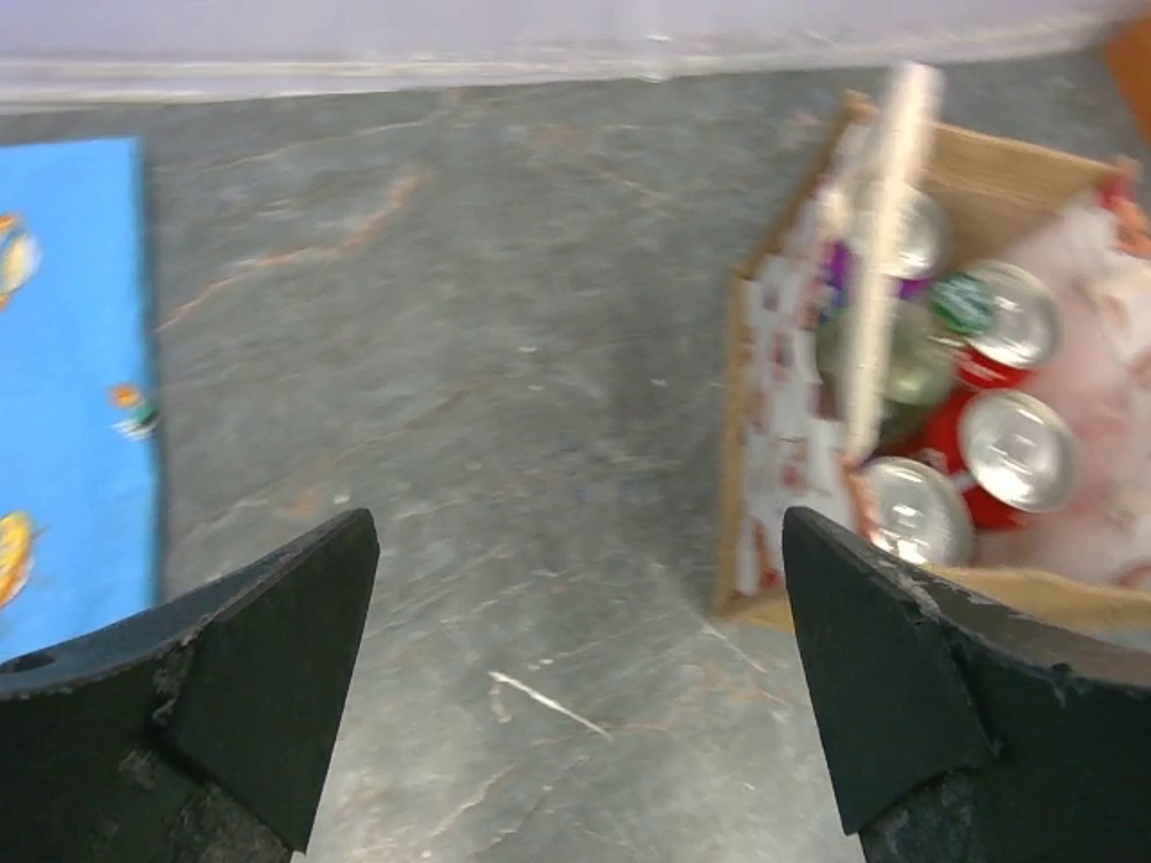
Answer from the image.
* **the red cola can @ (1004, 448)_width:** 6.2 cm
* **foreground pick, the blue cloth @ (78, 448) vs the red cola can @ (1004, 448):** the red cola can
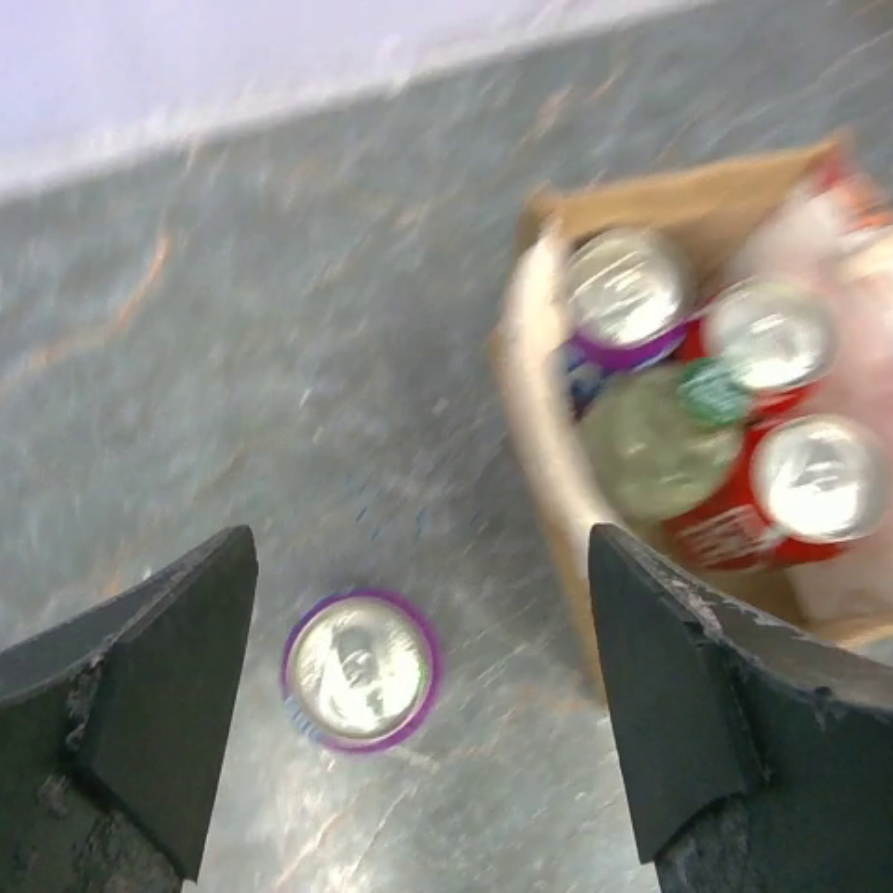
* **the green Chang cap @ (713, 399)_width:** 2.3 cm
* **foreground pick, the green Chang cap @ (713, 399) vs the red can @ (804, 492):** the green Chang cap
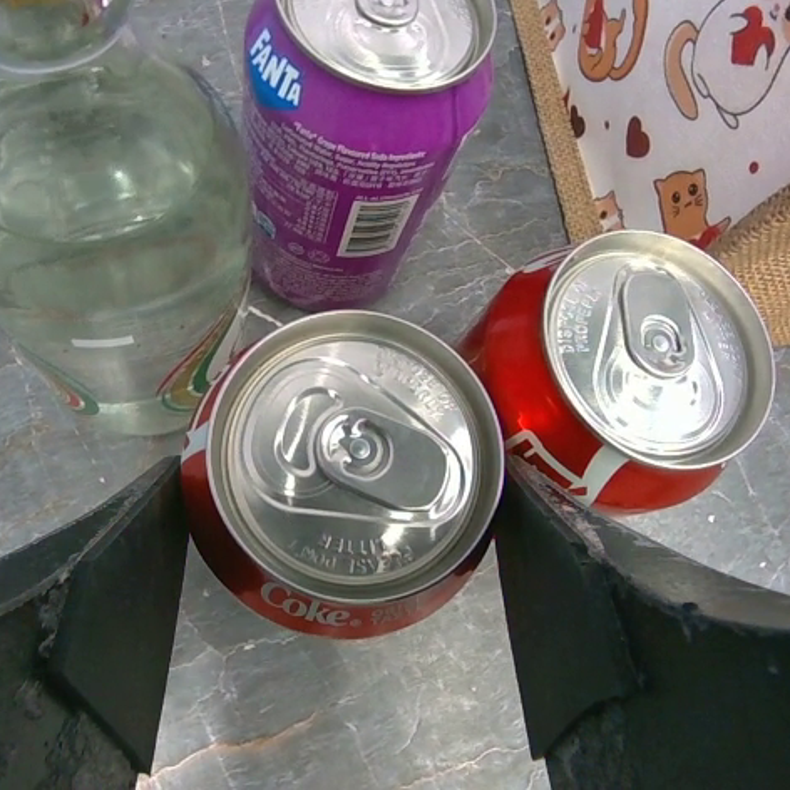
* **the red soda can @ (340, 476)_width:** 5.8 cm
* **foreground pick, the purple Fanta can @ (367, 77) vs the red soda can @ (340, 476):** the red soda can
